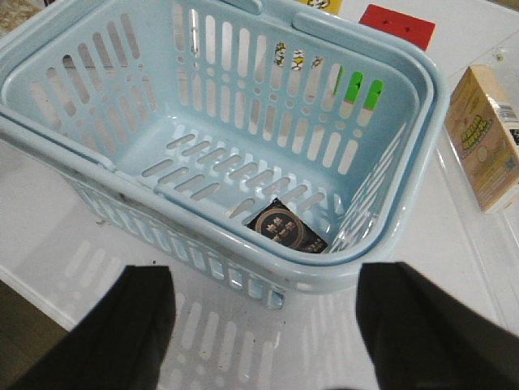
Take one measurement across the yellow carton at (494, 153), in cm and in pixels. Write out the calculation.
Real span: about 15.7 cm
Opposite edges: (462, 77), (513, 197)
Apparent span = sqrt((513 - 462)^2 + (197 - 77)^2) = 130 px
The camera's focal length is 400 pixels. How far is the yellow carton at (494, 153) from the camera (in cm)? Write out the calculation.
Depth = focal length * real span / apparent span = 400 * 15.7 / 130 = 48.3 cm
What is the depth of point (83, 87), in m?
0.381
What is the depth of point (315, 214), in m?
0.443
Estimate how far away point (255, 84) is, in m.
0.417
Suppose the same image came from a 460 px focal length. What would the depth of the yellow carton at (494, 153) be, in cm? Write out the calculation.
Depth = focal length * real span / apparent span = 460 * 15.7 / 130 = 55.6 cm
